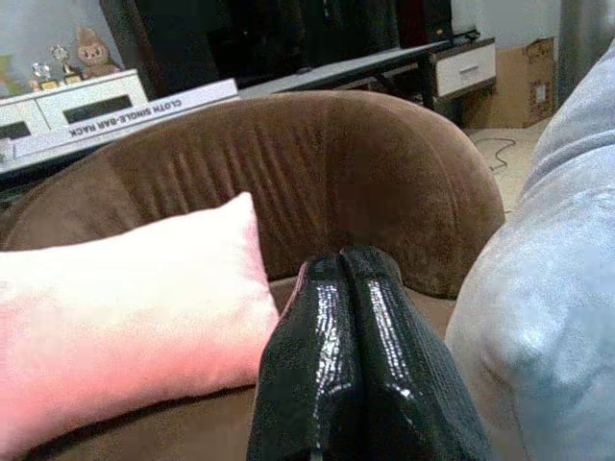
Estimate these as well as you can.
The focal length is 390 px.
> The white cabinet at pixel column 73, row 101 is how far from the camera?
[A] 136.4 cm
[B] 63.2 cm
[A]
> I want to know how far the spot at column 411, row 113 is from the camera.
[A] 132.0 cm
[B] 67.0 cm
[B]
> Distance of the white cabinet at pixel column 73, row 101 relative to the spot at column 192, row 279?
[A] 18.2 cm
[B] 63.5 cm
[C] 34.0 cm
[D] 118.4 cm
[D]
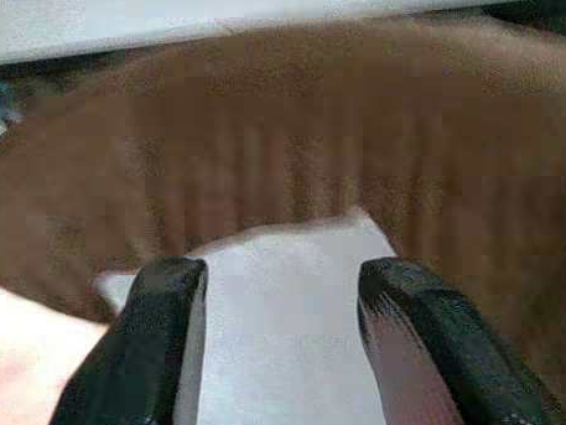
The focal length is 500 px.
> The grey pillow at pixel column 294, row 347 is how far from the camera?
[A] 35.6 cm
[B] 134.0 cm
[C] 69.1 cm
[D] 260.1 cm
[A]
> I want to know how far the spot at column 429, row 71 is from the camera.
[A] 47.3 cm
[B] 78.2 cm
[A]
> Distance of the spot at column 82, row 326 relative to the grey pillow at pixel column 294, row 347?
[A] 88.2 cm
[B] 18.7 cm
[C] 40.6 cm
[B]
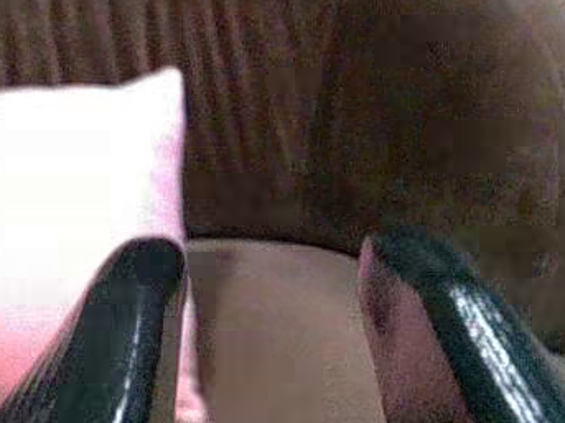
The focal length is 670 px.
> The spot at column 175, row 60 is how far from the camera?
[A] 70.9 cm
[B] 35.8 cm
[A]
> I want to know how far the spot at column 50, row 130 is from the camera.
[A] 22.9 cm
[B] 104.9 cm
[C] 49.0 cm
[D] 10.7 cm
[C]
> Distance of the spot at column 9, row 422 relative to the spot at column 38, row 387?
0.4 cm.
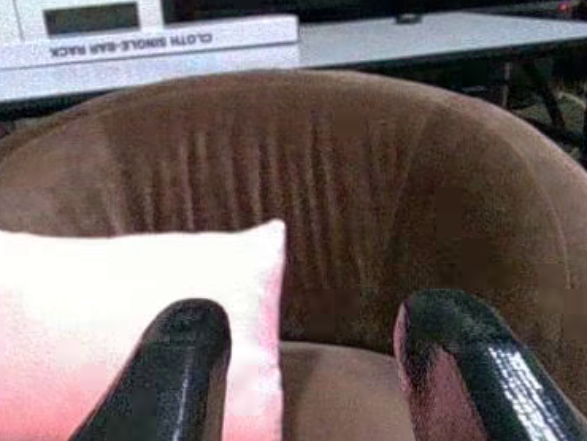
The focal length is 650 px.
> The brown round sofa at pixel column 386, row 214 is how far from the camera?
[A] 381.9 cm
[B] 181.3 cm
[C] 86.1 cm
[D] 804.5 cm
[C]
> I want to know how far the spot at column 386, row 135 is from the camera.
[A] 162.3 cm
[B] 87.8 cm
[B]
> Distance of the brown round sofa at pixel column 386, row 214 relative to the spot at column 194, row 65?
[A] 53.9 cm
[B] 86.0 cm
[A]
